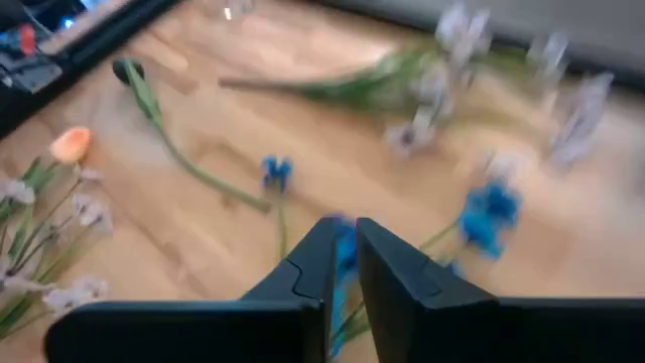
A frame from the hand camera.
1. Less than 0.6 m between the lens and pixel (560, 67)?
yep
2. Pixel (560, 67) is how far from pixel (179, 230)? Measure in metres. No need to be exact. Number only.
0.37
3. Find the distance between pixel (81, 68) and the camera. Measure in metres. No need to be exact. Number only.
0.48
4. Distance from camera: which is greater, pixel (39, 173) or pixel (482, 346)?
pixel (39, 173)
5. Is it pixel (179, 230) or pixel (300, 288) that's closer to the camera?
pixel (300, 288)
6. How far into the scene is pixel (308, 293), counting from the camera? Measure in metres. No need to be exact. Number only.
0.06
7. Can you measure pixel (300, 288) to pixel (39, 173)? Measure in metres. No need to be exact. Number only.
0.46
8. How far off is pixel (308, 293) from pixel (81, 68)? Measure in metres. No need to be exact. Number only.
0.58
